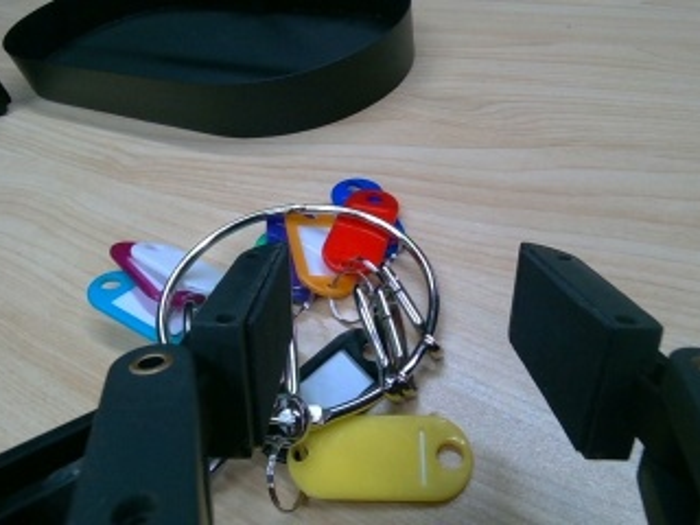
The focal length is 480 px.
What distance separates the spot at column 388, row 44 from the camera?
Options: 24 cm | 11 cm | 5 cm
24 cm

Tell me the distance between the camera and the spot at column 493, row 171.
Options: 11 cm | 3 cm | 20 cm | 6 cm
20 cm

How much deeper does the spot at column 572, row 189 sit in the image than the spot at column 327, row 458?
Options: 13 cm | 6 cm | 3 cm | 26 cm
6 cm

In this picture, how far from the camera is the spot at column 316, row 340?
Options: 28 cm | 16 cm
16 cm

Give me the range from the camera to the spot at column 106, row 305.
Options: 25 cm | 11 cm | 7 cm | 16 cm
16 cm

Quick one: depth of the spot at column 593, row 313?
Options: 34 cm | 16 cm | 7 cm | 75 cm
7 cm

